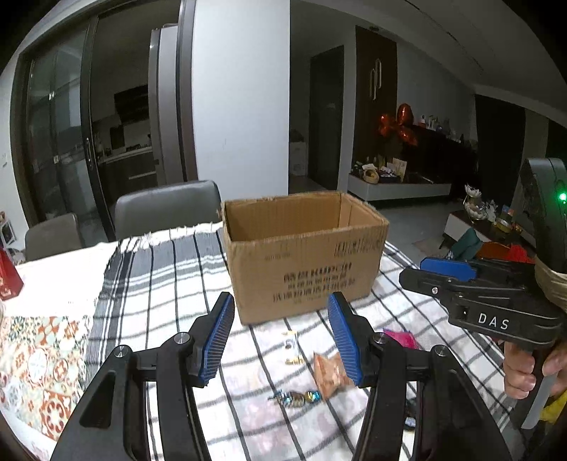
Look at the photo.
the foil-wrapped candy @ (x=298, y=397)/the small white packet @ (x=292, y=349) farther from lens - The small white packet
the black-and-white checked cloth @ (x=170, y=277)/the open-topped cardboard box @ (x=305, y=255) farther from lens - The black-and-white checked cloth
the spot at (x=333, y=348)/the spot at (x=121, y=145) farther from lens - The spot at (x=121, y=145)
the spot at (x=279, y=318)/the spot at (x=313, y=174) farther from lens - The spot at (x=313, y=174)
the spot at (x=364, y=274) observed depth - 330 mm
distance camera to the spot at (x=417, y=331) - 296 mm
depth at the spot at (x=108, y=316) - 305 mm
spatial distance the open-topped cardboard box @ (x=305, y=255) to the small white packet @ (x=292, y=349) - 136 mm
